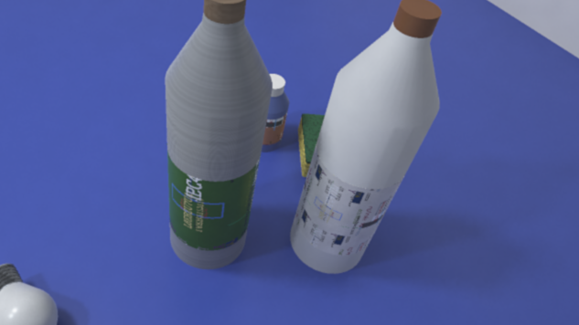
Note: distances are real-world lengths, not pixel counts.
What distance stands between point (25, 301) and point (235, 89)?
0.896 feet

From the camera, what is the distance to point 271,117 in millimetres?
609

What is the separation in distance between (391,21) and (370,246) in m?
0.532

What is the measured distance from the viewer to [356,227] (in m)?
0.483

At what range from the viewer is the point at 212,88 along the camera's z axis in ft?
1.140

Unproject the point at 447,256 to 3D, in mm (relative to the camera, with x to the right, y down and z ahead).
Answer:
(188, 111, 595)

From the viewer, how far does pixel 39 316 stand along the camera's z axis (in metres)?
0.412

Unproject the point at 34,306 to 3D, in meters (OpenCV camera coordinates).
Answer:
(-0.229, 0.129, 0.413)

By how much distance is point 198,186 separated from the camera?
1.375ft

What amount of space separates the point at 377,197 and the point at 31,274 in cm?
36.5

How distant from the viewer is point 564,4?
941 mm

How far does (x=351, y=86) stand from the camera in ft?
1.268

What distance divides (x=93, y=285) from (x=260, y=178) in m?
0.242

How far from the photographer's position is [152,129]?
0.652 m

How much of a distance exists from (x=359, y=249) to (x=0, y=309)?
1.158 feet

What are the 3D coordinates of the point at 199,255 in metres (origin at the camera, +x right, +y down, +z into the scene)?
(-0.096, 0.099, 0.504)

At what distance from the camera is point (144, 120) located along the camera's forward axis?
2.171ft
